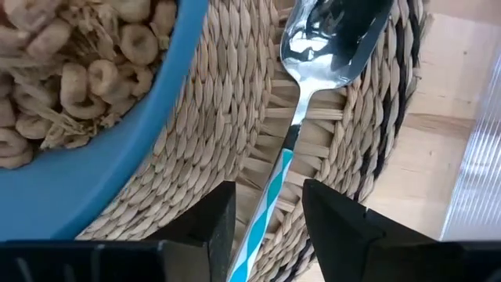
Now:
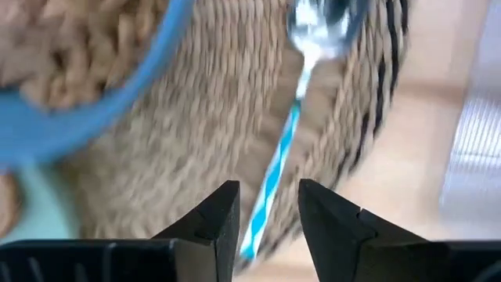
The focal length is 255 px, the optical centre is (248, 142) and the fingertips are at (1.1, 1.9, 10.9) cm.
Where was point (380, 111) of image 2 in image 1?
[383, 151]
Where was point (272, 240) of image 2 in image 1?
out of view
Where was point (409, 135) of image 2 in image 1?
[412, 174]
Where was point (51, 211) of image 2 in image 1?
out of view
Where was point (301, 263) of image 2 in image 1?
out of view
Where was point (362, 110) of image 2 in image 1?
[362, 151]
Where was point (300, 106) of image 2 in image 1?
[297, 136]
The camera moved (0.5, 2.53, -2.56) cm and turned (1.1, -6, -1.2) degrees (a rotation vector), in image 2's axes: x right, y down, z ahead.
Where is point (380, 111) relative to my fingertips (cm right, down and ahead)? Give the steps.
Match in image 1: (383, 151)
Lens distortion: small
Corrected for the turn = (383, 151) rotated by (-1.1, 6, 1.2) degrees = (419, 160)
Parallax in y = 160 − 111 = 49 px
Pixels from centre = 160 − 142 = 18 px
Depth = (focal length × move down − pixels from centre × move ahead) / parallax = (255 × 2.53 − 18 × (-2.56)) / 49 = (645.15 − (-46.08)) / 49 = 691.23 / 49 = 14.1 cm
Right of the camera = (x − centre x) × depth / focal length = (380 − 248) × 14.1 / 255 = 7.3 cm
Down from the camera = (y − centre y) × depth / focal length = (111 − 142) × 14.1 / 255 = -1.7 cm
From the fingertips = (right, down, depth) − fingertips = (7.3, -1.7, 14.1) − (1.1, 1.9, 10.9) = (6.2, -3.6, 3.2) cm
Is that point where the fingertips would close? no
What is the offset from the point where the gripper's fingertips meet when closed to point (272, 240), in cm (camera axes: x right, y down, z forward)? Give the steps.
Match in image 1: out of view, so can't triangulate
Depth ≈ 17.0 cm
Right of the camera = (x − centre x) × depth / focal length = (272 − 248) × 17.0 / 255 = 1.6 cm
Down from the camera = (y − centre y) × depth / focal length = (240 − 142) × 17.0 / 255 = 6.5 cm
From the fingertips = (right, down, depth) − fingertips = (1.6, 6.5, 17.0) − (1.1, 1.9, 10.9) = (0.5, 4.6, 6.1) cm
Is that point where the fingertips would close? no
